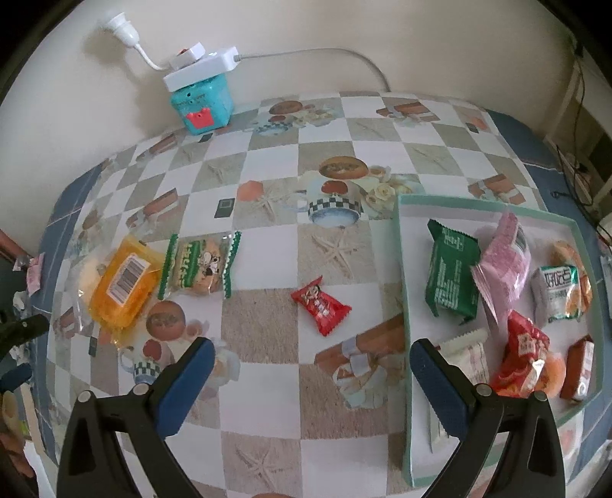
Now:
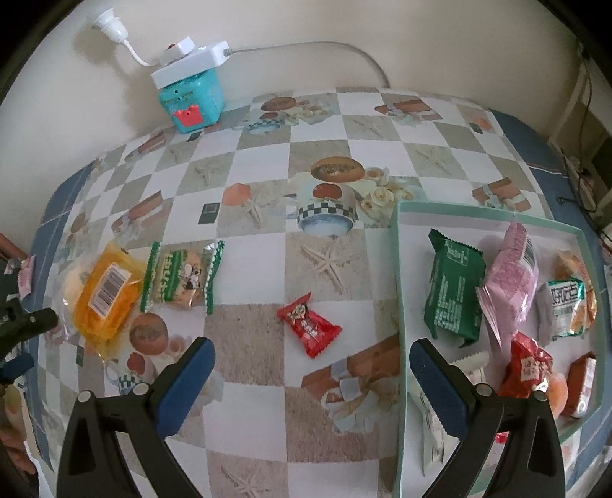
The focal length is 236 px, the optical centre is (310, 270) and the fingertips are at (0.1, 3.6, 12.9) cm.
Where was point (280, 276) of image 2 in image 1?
[293, 262]
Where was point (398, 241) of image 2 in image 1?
[400, 231]
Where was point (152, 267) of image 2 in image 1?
[172, 257]
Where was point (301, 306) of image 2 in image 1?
[314, 287]
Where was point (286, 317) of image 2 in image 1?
[300, 299]
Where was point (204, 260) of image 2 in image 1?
[222, 249]
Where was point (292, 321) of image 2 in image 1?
[306, 302]
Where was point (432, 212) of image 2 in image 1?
[430, 204]
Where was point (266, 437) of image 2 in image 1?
[280, 415]
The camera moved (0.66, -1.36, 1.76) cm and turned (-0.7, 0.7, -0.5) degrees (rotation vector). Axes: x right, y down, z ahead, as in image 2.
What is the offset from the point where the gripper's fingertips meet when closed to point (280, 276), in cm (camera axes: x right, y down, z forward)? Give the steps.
Same point in image 1: (293, 262)
Lens distortion: small
Without the rotation = (293, 262) rotated by (0.7, -0.7, 0.5) degrees = (290, 259)
Disparity in y = 259 - 276 = -17 px
Pixels from centre = 259 - 270 = -11 px
Depth = (focal length * move down - pixels from centre * move ahead) / disparity = (236 * (-1.36) - (-11) * 1.76) / (-17) = (-320.96 - (-19.36)) / (-17) = -301.6 / (-17) = 17.7 cm
Right of the camera = (x - centre x) * depth / focal length = (280 - 310) * 17.7 / 236 = -2.2 cm
Down from the camera = (y - centre y) * depth / focal length = (276 - 270) * 17.7 / 236 = 0.4 cm
From the fingertips = (right, down, depth) - fingertips = (-2.2, 0.4, 17.7) - (0.1, 3.6, 12.9) = (-2.3, -3.2, 4.8) cm
If I closed now, would that point be between the fingertips? no
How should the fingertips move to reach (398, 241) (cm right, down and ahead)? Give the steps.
Same point in image 1: (400, 231)
Lens distortion: too large to triangulate
Estimated depth ≈ 15.6 cm
Right of the camera ≈ 6.2 cm
Down from the camera ≈ -2.0 cm
From the fingertips = (right, down, depth) - fingertips = (6.2, -2.0, 15.6) - (0.1, 3.6, 12.9) = (6.1, -5.6, 2.7) cm
If I closed now, would that point be between the fingertips? no
